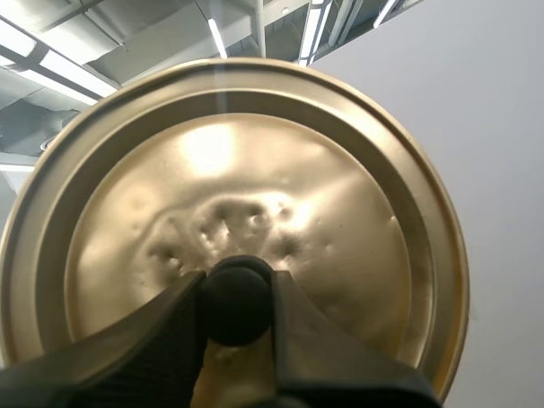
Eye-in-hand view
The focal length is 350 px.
nearer the camera? point <13, 111> or point <543, 195>
Answer:
Point <543, 195>
nearer the camera? point <509, 221> or point <357, 203>
Answer:
Point <357, 203>
distance point <509, 221> and point <343, 268>
Round it.
Answer:
Approximately 15 in
